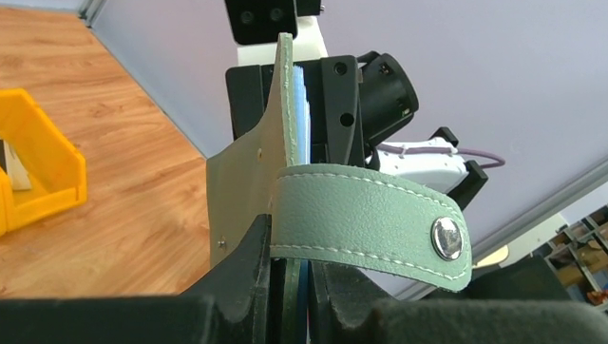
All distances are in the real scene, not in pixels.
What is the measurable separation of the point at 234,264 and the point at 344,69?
167 mm

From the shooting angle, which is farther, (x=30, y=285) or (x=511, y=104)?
(x=511, y=104)

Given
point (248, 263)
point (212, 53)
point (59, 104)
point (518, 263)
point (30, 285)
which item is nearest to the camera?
point (248, 263)

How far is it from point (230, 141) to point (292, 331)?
91.1cm

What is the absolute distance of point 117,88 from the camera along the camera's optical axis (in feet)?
2.824

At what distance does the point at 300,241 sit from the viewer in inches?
3.93

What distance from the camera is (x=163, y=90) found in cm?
100.1

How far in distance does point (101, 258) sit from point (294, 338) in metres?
0.572

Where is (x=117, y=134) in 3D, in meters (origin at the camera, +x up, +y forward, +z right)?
(0.071, 0.773, -0.356)

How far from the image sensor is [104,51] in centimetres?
91.2

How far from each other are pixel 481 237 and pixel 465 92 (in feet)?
1.000

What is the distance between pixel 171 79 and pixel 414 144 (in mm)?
698

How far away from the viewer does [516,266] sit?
2.711m

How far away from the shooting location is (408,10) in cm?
78.6

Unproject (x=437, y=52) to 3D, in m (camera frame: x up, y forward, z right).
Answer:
(0.229, 0.791, 0.256)

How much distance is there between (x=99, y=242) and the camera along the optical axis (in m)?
0.594

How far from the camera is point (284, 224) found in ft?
0.343

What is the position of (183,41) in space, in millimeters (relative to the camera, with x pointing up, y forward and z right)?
(303, 947, -280)

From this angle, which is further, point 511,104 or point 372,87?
point 511,104

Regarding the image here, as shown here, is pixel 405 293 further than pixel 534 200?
Yes

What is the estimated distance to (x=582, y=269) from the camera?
500.2cm

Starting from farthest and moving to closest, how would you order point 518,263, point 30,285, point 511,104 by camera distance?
point 518,263, point 511,104, point 30,285

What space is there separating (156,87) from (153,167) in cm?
30.6
